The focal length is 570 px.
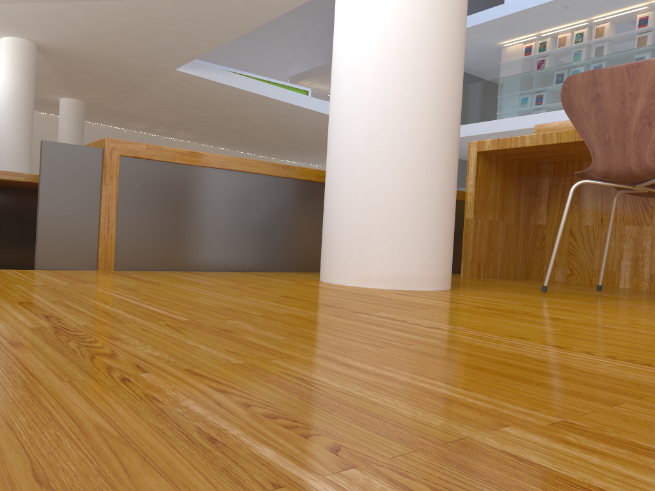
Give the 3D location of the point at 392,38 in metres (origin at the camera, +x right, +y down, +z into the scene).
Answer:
(0.19, -0.60, 1.65)

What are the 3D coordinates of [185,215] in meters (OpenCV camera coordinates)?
(-0.48, -0.10, 1.93)

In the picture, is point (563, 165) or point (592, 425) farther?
point (563, 165)

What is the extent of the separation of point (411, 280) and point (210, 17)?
595 centimetres

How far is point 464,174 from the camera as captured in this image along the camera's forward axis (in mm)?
13256

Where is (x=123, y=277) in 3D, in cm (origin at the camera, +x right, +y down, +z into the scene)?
(-56, 9, 156)

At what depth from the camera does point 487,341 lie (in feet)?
2.74

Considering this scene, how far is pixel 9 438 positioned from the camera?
0.36 meters

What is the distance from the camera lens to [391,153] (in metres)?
1.65

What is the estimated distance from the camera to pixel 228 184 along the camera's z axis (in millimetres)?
2019

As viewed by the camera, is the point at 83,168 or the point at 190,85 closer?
the point at 83,168

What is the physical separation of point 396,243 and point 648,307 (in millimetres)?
700

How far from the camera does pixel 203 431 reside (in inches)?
15.5

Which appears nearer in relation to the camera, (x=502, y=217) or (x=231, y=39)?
(x=502, y=217)

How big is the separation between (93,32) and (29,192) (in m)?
4.09

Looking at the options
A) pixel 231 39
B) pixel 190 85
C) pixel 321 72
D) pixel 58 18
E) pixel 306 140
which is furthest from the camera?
pixel 321 72

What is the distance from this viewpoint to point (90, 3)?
20.7 feet

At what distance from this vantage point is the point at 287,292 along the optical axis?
1396mm

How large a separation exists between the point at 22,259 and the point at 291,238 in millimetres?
2565

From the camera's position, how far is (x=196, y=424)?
408mm

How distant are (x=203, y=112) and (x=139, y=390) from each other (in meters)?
10.9

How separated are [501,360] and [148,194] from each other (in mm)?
1427

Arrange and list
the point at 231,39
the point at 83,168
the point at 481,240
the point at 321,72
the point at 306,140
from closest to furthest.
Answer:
the point at 83,168, the point at 481,240, the point at 231,39, the point at 306,140, the point at 321,72
